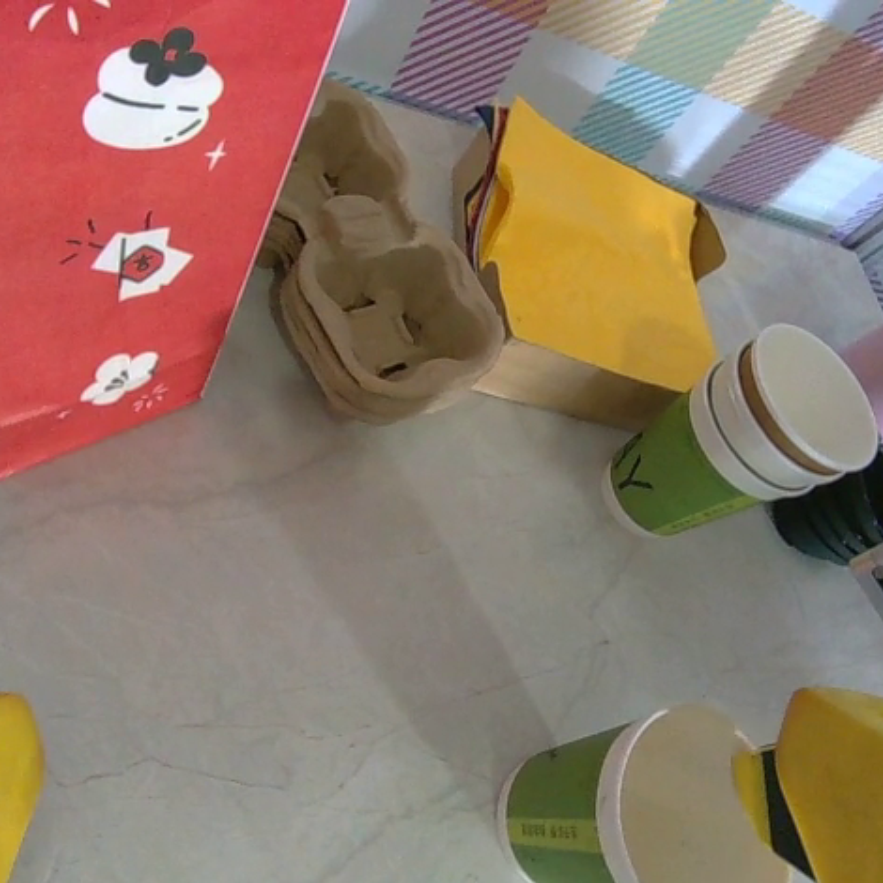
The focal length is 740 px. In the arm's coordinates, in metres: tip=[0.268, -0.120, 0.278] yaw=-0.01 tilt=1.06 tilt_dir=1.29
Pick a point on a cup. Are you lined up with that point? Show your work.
Cup: pixel (626, 812)
Going straight down, the gripper lands at: (120, 843)
Gap right in the image ≈ 0.164 m
Gap up in the image ≈ 0.008 m
Image right, in the arm's axes = (cos(yaw), sin(yaw)) = (cos(-0.01), sin(-0.01)) = (1.000, -0.010)
Image up, in the arm's axes = (-sin(yaw), cos(yaw)) = (0.010, 1.000)
Move = gap right × image right + gap up × image up = 0.164 × (1.000, -0.010) + 0.008 × (0.010, 1.000) = (0.164, 0.006) m
Goal = tip + move = (0.268, -0.120) + (0.164, 0.006) = (0.432, -0.114) m
Distance to move = √(0.164² + 0.006²) = 0.164 m
Lined up (within 0.02 m)? 0.164 ≥ 0.02, so no
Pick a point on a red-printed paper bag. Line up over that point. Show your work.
Red-printed paper bag: pixel (59, 170)
Going straight down, the gripper lands at: (120, 843)
Gap right in the image ≈ -0.071 m
Gap up in the image ≈ 0.155 m
Image right, in the arm's axes = (cos(yaw), sin(yaw)) = (cos(-0.01), sin(-0.01)) = (1.000, -0.010)
Image up, in the arm's axes = (-sin(yaw), cos(yaw)) = (0.010, 1.000)
Move = gap right × image right + gap up × image up = -0.071 × (1.000, -0.010) + 0.155 × (0.010, 1.000) = (-0.069, 0.156) m
Goal = tip + move = (0.268, -0.120) + (-0.069, 0.156) = (0.199, 0.036) m
Distance to move = √((-0.069)² + 0.156²) = 0.171 m
Lined up before moving (within 0.02 m)? 0.171 ≥ 0.02, so no
